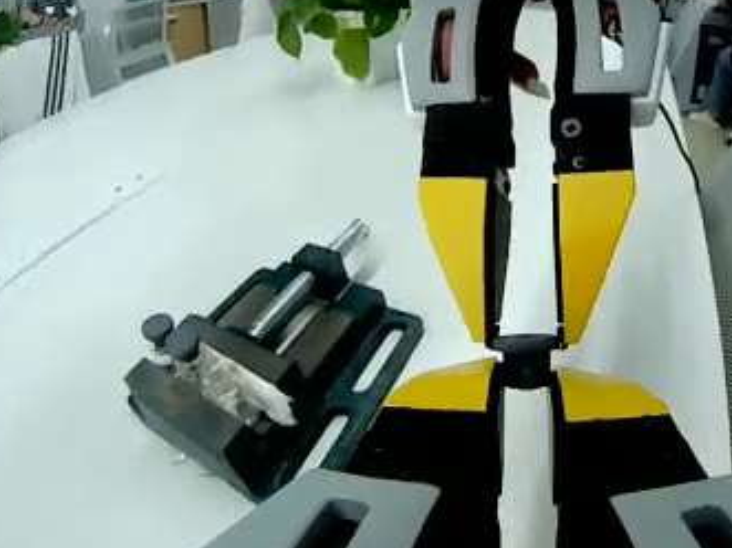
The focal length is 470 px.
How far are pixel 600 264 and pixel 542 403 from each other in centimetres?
14.9

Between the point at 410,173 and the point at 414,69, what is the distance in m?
0.342

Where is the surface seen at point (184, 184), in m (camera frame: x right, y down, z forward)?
(-0.214, -0.088, 0.505)

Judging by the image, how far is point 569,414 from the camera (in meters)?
0.087

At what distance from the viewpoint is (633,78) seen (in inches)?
3.88

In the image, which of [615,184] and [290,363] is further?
[290,363]

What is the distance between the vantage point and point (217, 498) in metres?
0.211

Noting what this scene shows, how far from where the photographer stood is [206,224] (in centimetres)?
42.7

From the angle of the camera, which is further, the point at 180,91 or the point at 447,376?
the point at 180,91

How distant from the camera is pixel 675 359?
0.229 meters

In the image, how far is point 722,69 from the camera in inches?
73.13

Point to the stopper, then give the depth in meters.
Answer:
(523,365), 0.121 meters

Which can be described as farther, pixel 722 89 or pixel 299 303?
pixel 722 89

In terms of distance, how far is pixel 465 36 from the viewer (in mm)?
123

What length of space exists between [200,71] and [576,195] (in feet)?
3.736

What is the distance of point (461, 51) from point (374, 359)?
0.189 m

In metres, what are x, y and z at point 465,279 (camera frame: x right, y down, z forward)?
(0.026, 0.002, 0.123)

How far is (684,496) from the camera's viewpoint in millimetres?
51
